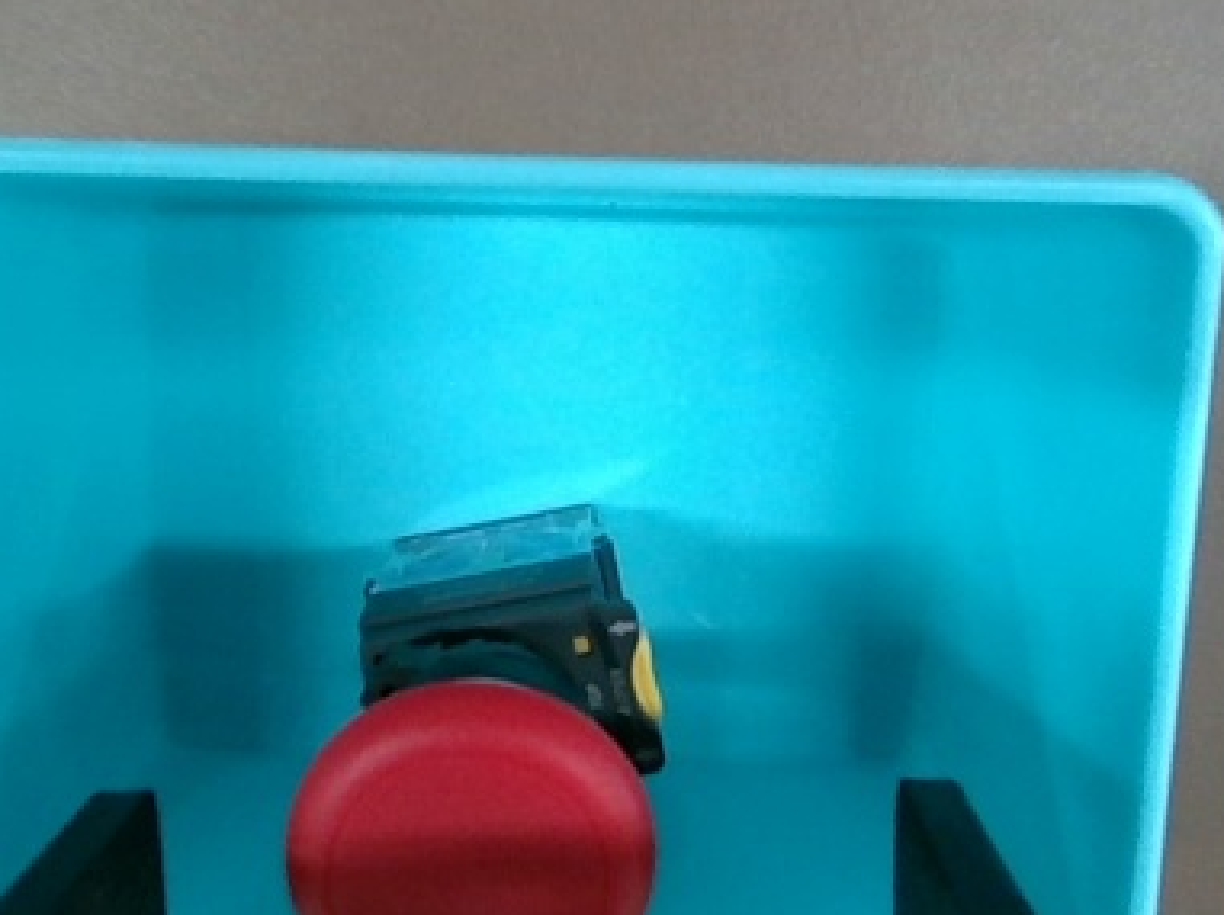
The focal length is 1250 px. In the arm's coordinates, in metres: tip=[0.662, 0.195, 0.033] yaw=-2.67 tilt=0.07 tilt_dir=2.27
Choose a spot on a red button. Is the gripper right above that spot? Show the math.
Red button: at (470, 826)
Spot straight below the gripper: (535, 815)
Offset right in the picture ~ -0.005 m
Offset up in the picture ~ 0.019 m
Picture right, in the arm's axes = (cos(yaw), sin(yaw)) = (cos(-2.67), sin(-2.67)) = (-0.891, -0.454)
Picture up, in the arm's axes = (-sin(yaw), cos(yaw)) = (0.454, -0.891)
Move = offset right * picture right + offset up * picture up = -0.005 * (-0.891, -0.454) + 0.019 * (0.454, -0.891) = (0.013, -0.015) m
Goal = tip + move = (0.662, 0.195) + (0.013, -0.015) = (0.675, 0.180) m
Length of the move = sqrt(0.013**2 + (-0.015)**2) = 0.01985 m
Lined up (within 0.02 m)? 0.01985 < 0.02, so yes
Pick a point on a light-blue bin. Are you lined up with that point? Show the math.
Light-blue bin: at (872, 412)
Spot straight below the gripper: (535, 815)
Offset right in the picture ~ 0.053 m
Offset up in the picture ~ 0.044 m
Picture right, in the arm's axes = (cos(yaw), sin(yaw)) = (cos(-2.67), sin(-2.67)) = (-0.891, -0.454)
Picture up, in the arm's axes = (-sin(yaw), cos(yaw)) = (0.454, -0.891)
Move = offset right * picture right + offset up * picture up = 0.053 * (-0.891, -0.454) + 0.044 * (0.454, -0.891) = (-0.027, -0.063) m
Goal = tip + move = (0.662, 0.195) + (-0.027, -0.063) = (0.635, 0.132) m
Length of the move = sqrt((-0.027)**2 + (-0.063)**2) = 0.069 m
Lined up (within 0.02 m)? 0.069 >= 0.02, so no
